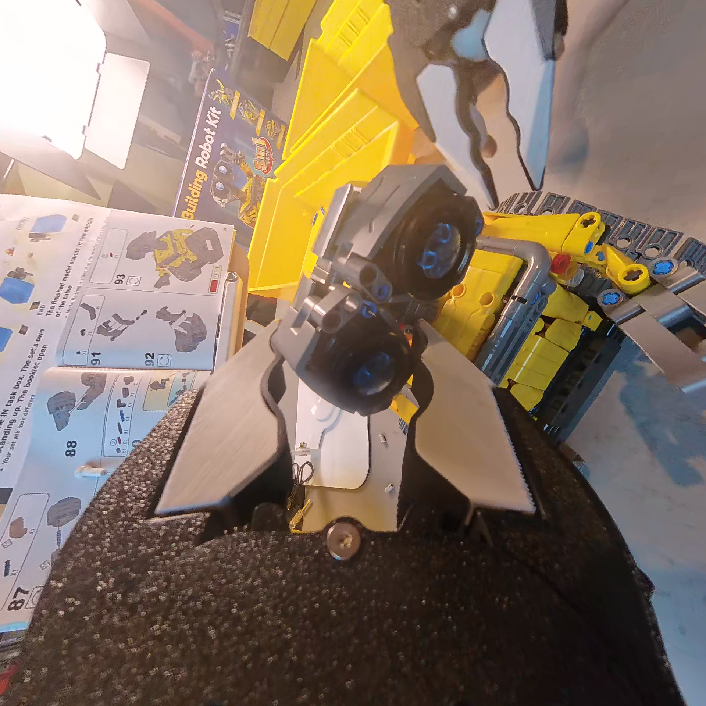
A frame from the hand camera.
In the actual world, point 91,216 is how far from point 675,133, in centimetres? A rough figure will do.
roughly 50 centimetres
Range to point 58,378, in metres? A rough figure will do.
It's about 0.25 metres away.
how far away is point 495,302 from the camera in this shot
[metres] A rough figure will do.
Around 0.13 metres.
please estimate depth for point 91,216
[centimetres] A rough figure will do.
The camera is 32 centimetres from point 91,216.
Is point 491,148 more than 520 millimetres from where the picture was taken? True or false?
False
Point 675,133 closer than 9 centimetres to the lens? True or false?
False
